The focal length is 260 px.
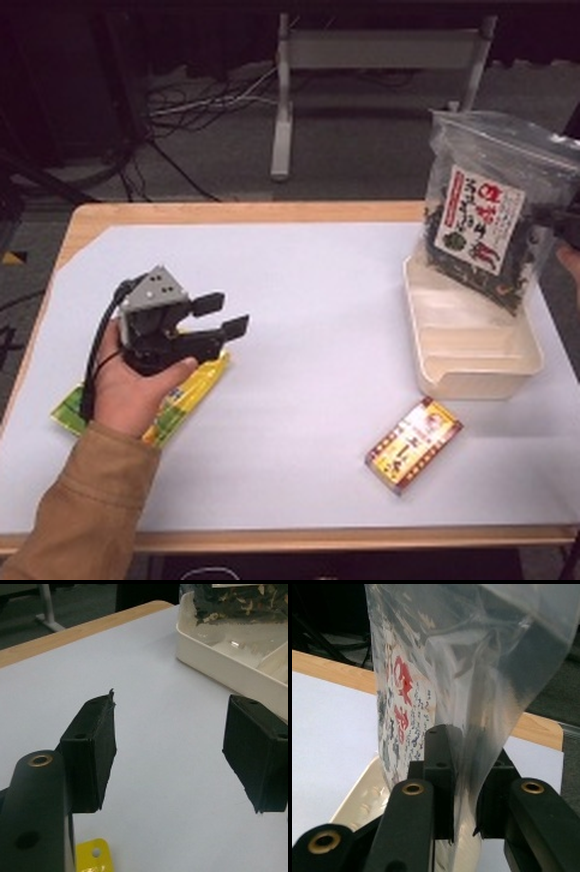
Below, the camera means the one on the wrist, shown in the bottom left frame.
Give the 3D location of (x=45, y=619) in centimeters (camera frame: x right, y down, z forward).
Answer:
(-66.1, -73.7, 178.7)

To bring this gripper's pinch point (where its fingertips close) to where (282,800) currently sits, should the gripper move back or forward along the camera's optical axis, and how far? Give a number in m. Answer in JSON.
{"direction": "back", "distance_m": 0.024}

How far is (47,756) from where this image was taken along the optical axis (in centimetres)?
7.7

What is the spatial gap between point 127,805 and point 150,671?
219mm

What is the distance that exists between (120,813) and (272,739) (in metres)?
0.182

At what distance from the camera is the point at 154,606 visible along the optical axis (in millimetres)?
598

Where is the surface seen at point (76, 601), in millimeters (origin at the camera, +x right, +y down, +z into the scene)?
(-559, -1048, 2171)

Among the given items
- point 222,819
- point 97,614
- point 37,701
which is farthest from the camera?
point 97,614

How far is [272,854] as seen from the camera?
0.710ft

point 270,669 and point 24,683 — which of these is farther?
point 270,669

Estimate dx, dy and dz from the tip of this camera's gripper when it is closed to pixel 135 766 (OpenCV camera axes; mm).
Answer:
(-18, 44, 160)

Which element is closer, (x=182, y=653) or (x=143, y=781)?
(x=143, y=781)

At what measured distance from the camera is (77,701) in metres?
0.330

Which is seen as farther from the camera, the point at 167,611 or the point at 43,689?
the point at 167,611

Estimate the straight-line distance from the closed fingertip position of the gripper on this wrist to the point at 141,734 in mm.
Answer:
193

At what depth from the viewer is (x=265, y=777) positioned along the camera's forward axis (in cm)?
8.0

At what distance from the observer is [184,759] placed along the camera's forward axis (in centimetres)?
28.0

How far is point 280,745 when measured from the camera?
0.075m

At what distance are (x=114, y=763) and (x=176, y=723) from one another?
9.4 cm

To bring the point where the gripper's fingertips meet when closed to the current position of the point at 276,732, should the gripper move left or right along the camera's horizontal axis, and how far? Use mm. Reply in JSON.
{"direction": "right", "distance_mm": 31}

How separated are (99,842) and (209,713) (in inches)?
8.25

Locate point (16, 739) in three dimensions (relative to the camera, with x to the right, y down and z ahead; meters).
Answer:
(-0.135, 0.012, 0.280)

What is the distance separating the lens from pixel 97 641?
43.6 centimetres

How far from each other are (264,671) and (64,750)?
0.358 m

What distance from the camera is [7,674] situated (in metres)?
0.355

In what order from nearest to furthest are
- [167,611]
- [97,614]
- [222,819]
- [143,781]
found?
[222,819] → [143,781] → [167,611] → [97,614]

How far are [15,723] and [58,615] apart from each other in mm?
1920
